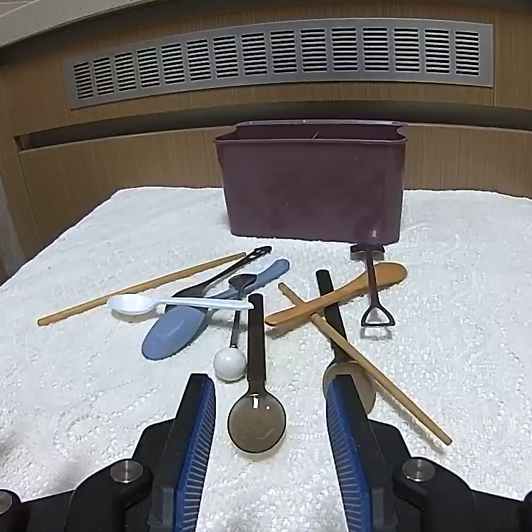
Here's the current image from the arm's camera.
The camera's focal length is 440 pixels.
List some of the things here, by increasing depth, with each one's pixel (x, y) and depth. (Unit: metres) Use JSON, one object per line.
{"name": "white ball", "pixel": [229, 364], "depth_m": 0.281}
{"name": "blue spatula", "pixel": [179, 325], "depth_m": 0.317}
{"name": "white plastic spoon", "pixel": [130, 304], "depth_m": 0.357}
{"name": "wooden spatula", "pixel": [387, 273], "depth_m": 0.368}
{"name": "purple plastic bin", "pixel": [324, 180], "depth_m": 0.411}

